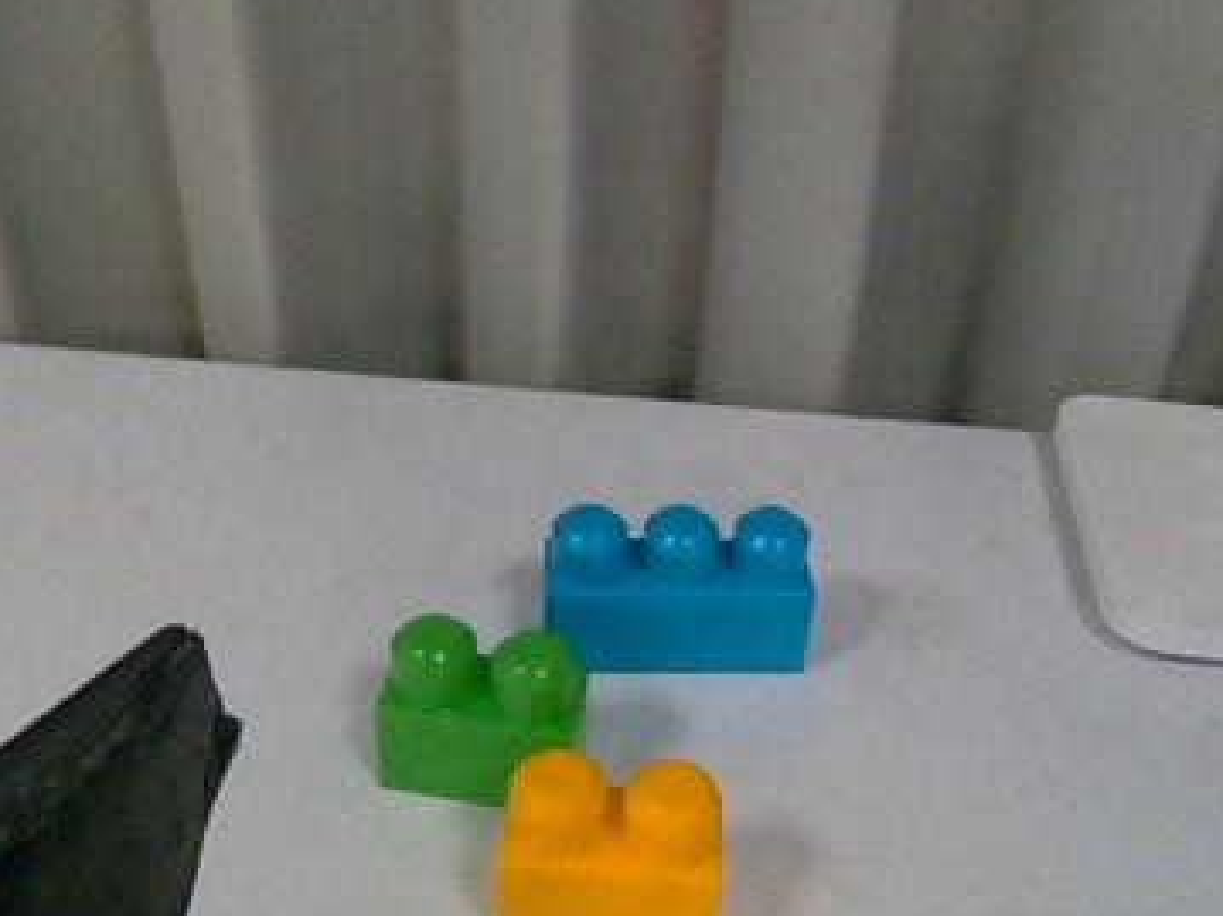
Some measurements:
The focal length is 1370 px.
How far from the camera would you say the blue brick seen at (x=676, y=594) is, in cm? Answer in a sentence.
The z-distance from the camera to the blue brick seen at (x=676, y=594) is 48.1 centimeters.
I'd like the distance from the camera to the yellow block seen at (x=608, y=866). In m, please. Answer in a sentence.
In this image, the depth of the yellow block seen at (x=608, y=866) is roughly 0.384 meters.
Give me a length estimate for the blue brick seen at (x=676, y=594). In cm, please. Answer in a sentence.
The estimate for the length of the blue brick seen at (x=676, y=594) is 9.4 centimeters.
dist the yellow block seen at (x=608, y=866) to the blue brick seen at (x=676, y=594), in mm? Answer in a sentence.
The distance of the yellow block seen at (x=608, y=866) from the blue brick seen at (x=676, y=594) is about 119 millimeters.
